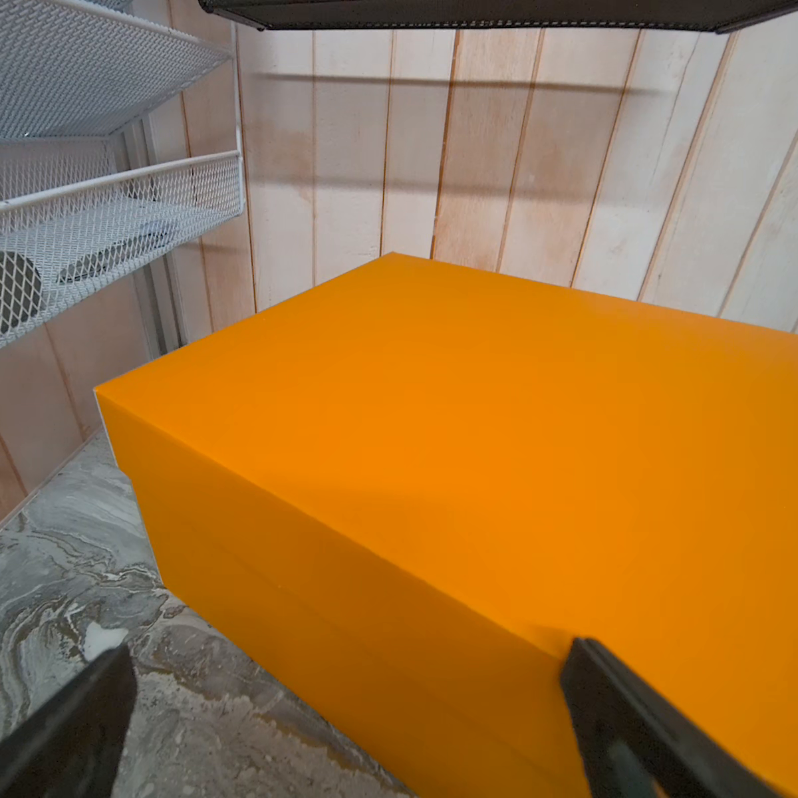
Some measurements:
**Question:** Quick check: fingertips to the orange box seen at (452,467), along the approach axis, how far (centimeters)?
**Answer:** 5.5

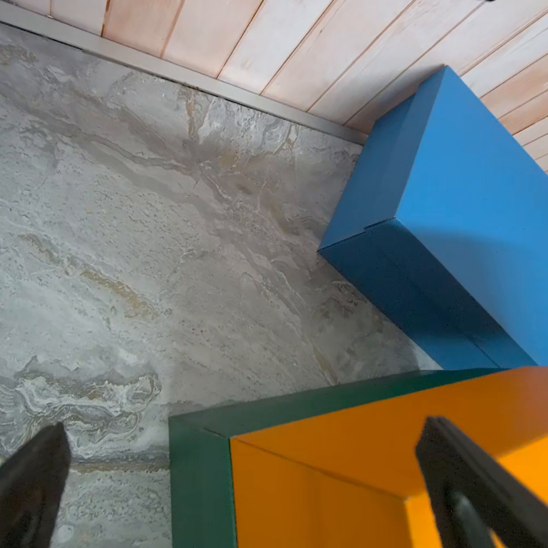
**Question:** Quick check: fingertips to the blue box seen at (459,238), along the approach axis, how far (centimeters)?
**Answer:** 26.2

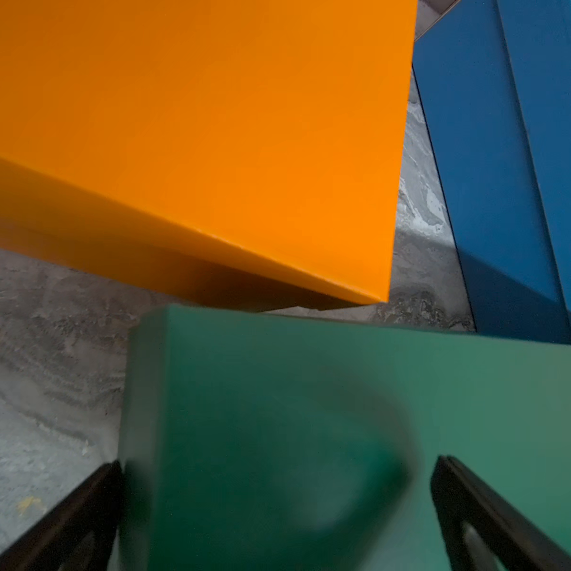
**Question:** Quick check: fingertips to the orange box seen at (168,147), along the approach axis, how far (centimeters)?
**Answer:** 1.7

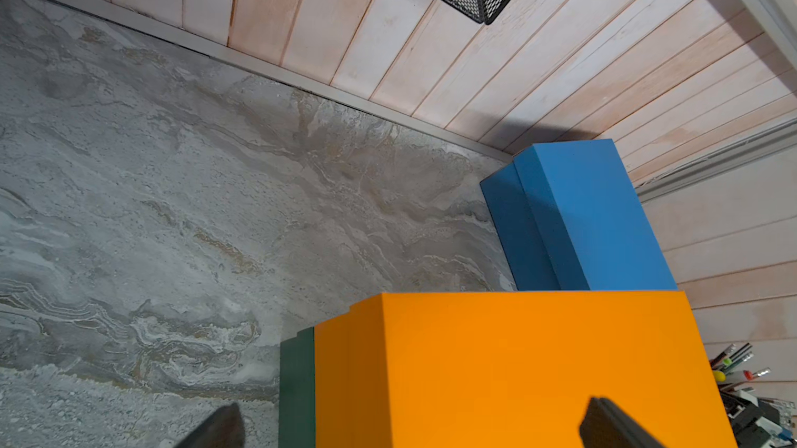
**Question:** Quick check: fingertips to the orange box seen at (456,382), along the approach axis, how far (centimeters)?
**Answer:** 6.1

